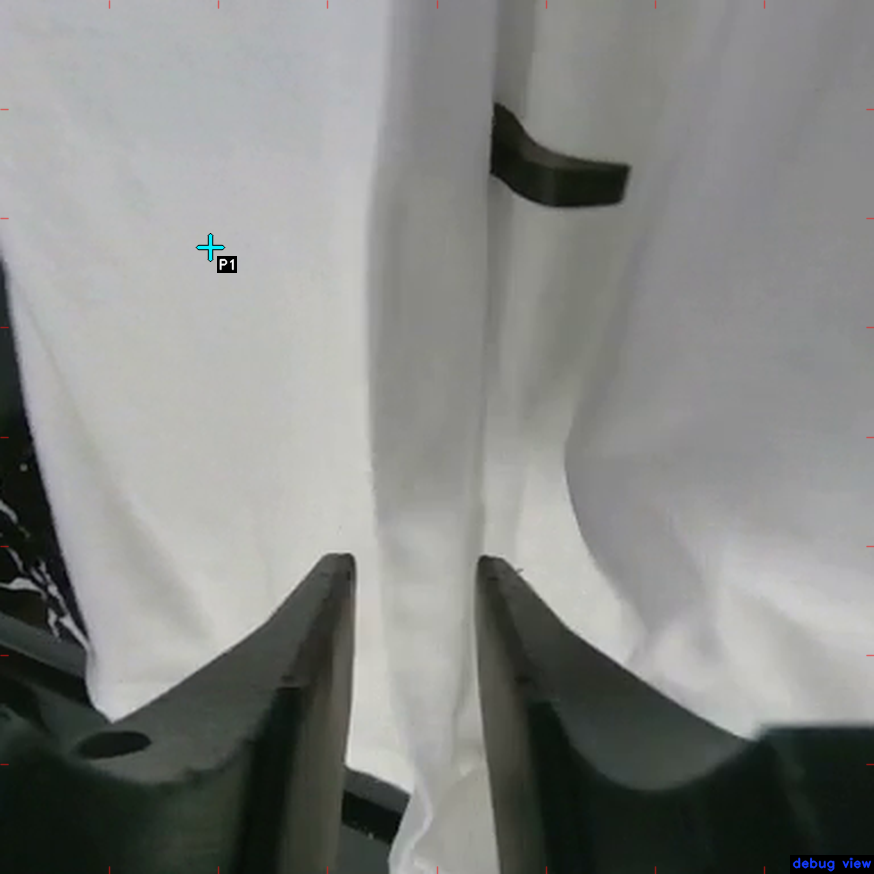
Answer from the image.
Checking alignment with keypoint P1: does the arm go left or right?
Left

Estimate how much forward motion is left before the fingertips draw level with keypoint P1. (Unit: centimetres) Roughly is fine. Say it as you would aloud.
Six centimetres

